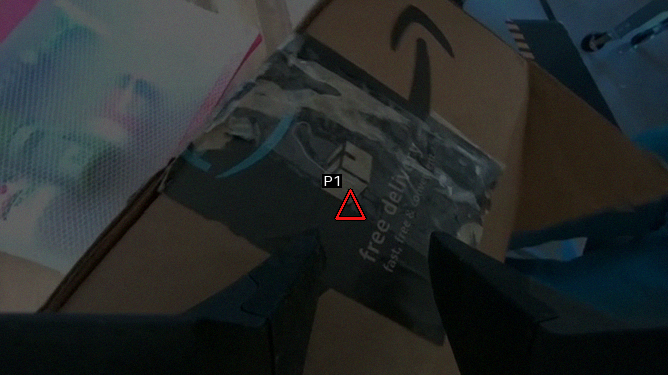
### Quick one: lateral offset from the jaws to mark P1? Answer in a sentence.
Lining my fingers up with mark P1 takes a sideways move of 4 mm left.

